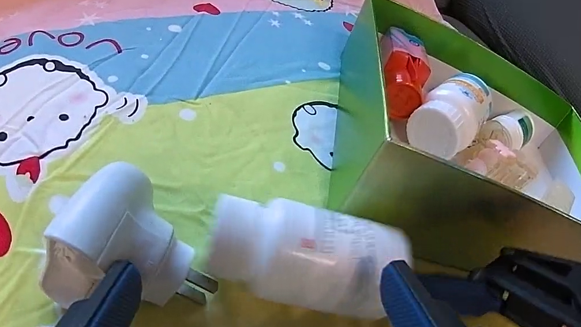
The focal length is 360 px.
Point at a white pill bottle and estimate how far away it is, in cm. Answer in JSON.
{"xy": [305, 259], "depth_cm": 13.9}
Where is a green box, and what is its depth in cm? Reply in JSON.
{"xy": [467, 210], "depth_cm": 15.1}
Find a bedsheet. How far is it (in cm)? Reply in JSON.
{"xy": [149, 71], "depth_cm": 24.0}
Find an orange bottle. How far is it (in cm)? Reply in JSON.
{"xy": [403, 80], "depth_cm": 24.0}
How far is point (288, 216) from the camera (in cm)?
14.5
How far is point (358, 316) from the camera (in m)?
0.149
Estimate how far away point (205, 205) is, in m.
0.181
